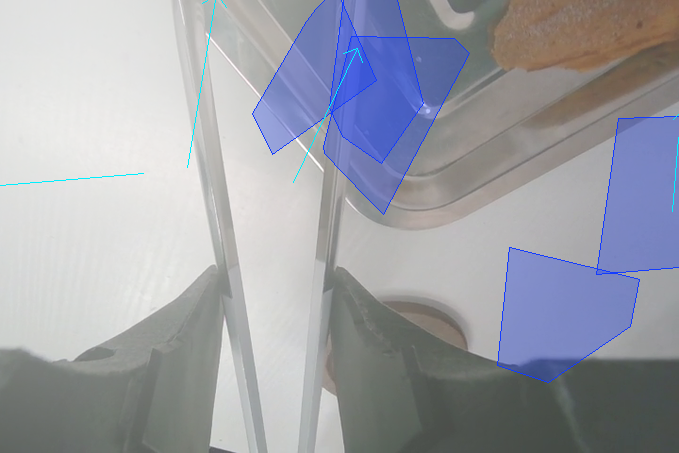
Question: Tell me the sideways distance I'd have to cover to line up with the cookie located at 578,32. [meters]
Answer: right by 0.093 metres

